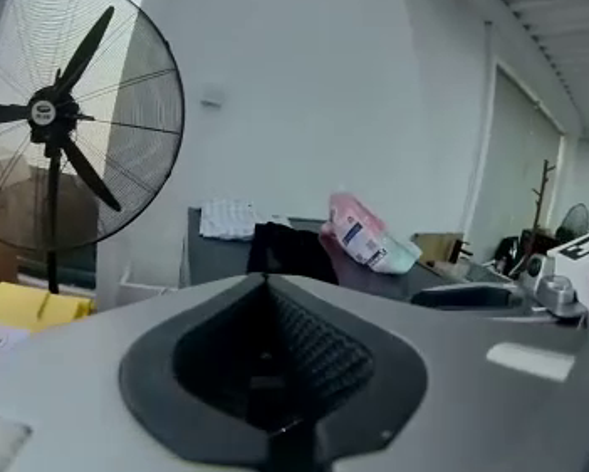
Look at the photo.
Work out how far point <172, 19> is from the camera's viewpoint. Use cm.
63.3 centimeters
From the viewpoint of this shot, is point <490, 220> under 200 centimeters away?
no
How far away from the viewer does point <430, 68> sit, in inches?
47.2 inches
